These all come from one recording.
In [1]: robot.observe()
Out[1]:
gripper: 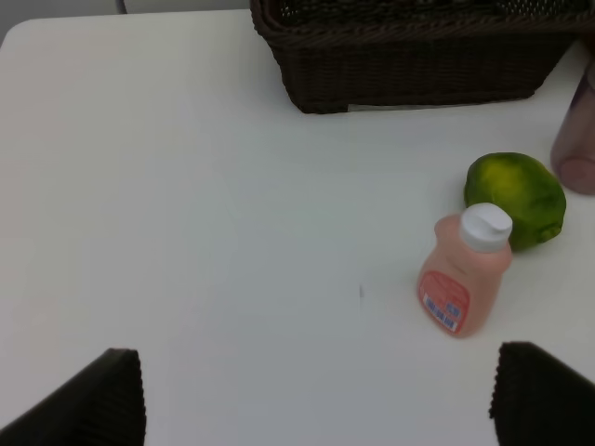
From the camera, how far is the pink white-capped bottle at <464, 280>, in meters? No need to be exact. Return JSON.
{"result_m": 0.34}
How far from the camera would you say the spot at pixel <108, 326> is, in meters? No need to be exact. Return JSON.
{"result_m": 0.40}
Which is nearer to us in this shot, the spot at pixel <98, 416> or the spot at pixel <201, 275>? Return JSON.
{"result": "spot at pixel <98, 416>"}
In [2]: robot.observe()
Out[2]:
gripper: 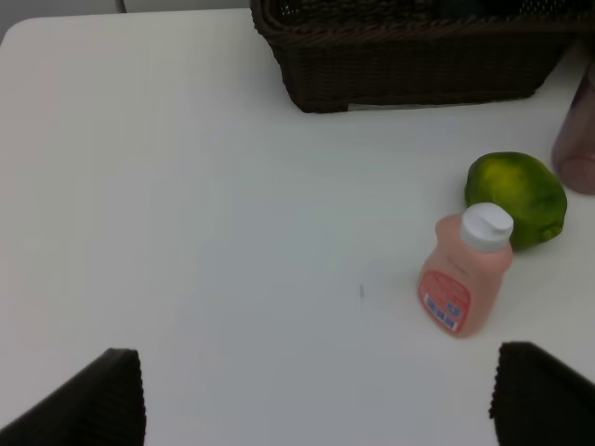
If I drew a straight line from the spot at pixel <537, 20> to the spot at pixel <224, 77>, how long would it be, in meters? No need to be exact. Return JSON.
{"result_m": 0.29}
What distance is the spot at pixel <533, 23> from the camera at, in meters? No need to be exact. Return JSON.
{"result_m": 0.43}
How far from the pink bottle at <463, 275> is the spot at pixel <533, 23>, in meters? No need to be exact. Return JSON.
{"result_m": 0.22}
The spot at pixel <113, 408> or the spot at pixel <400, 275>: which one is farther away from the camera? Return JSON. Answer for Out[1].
{"result": "spot at pixel <400, 275>"}
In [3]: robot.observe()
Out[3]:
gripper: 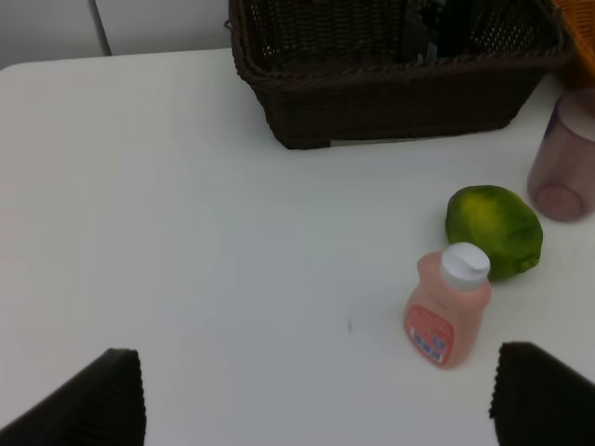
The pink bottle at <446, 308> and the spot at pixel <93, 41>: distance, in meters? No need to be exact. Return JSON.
{"result_m": 0.56}
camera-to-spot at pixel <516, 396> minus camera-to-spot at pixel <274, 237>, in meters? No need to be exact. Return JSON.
{"result_m": -0.37}
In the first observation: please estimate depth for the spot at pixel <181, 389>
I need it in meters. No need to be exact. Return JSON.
{"result_m": 0.37}
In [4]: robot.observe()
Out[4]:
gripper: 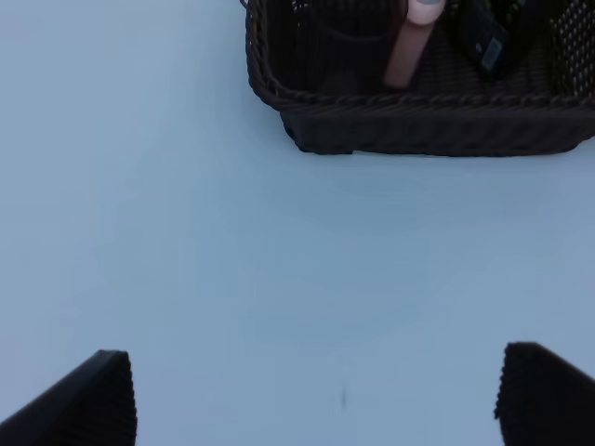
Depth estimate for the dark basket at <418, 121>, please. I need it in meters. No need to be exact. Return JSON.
{"result_m": 0.37}
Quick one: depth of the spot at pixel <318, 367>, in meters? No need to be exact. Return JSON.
{"result_m": 0.39}
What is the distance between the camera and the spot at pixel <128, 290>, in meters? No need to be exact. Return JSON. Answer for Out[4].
{"result_m": 0.40}
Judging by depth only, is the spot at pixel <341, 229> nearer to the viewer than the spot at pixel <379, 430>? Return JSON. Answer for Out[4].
{"result": false}
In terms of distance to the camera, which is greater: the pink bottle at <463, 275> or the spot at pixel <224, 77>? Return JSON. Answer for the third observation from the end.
{"result": "spot at pixel <224, 77>"}
